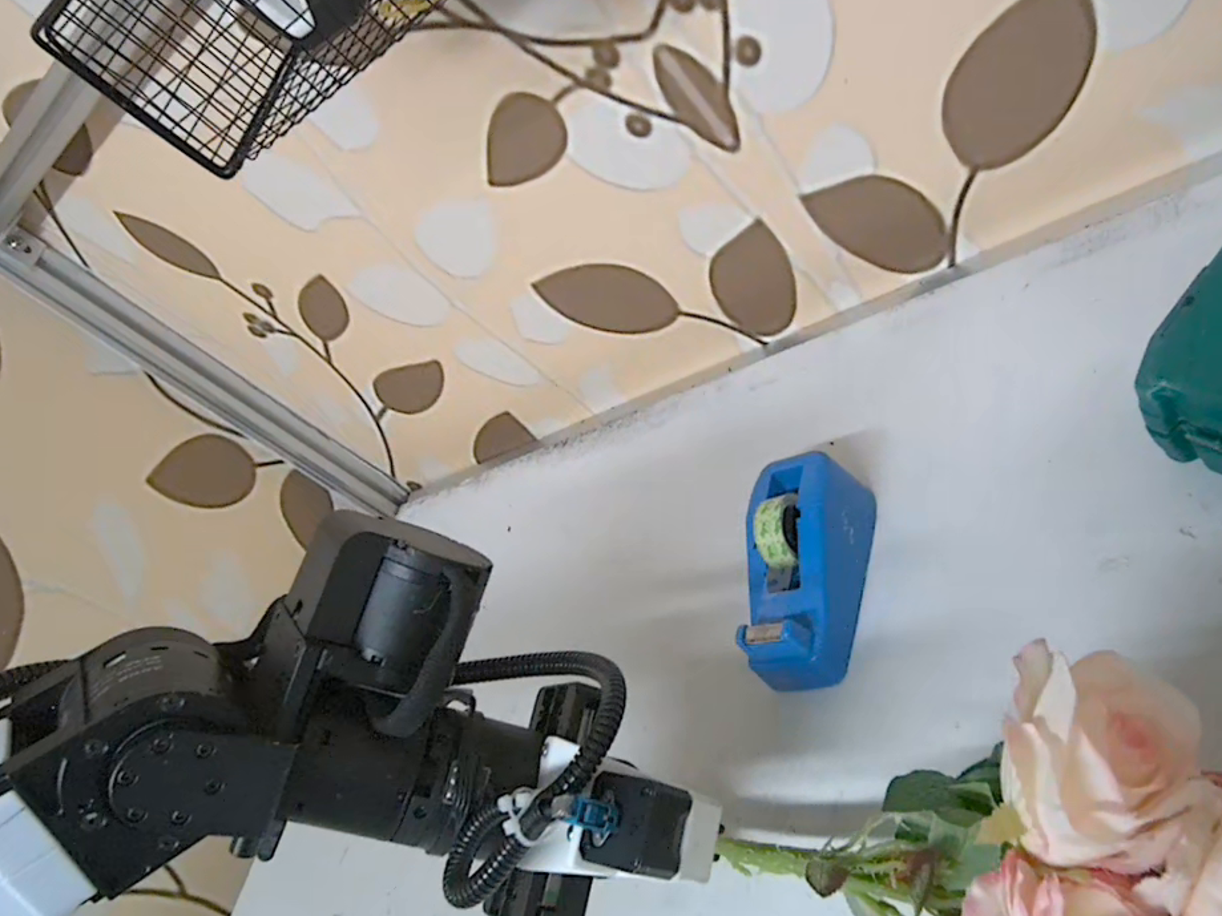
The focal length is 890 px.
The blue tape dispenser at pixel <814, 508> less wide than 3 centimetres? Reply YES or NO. NO
